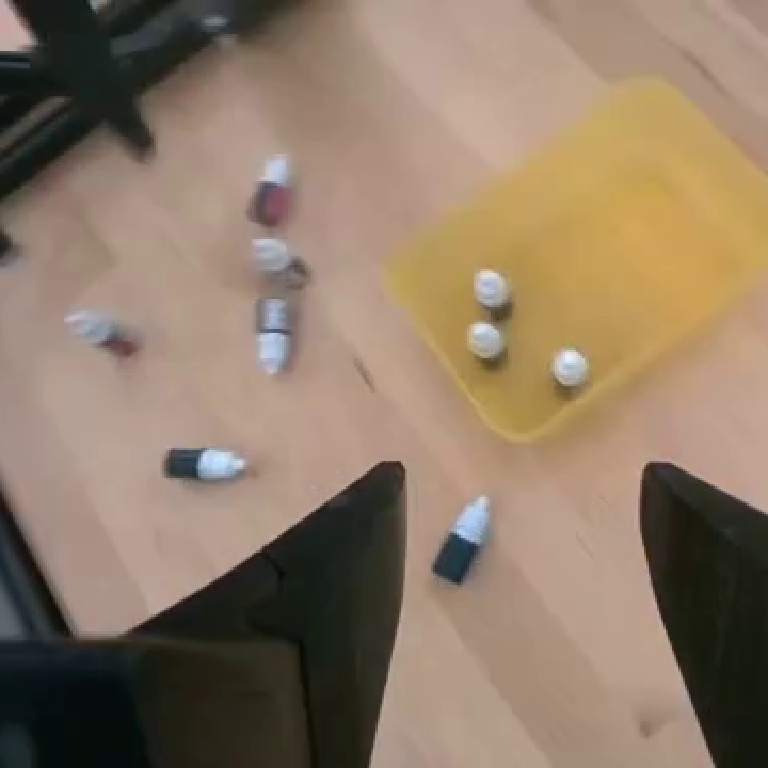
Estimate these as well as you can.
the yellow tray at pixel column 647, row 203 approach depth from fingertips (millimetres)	338
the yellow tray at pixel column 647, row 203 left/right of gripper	right
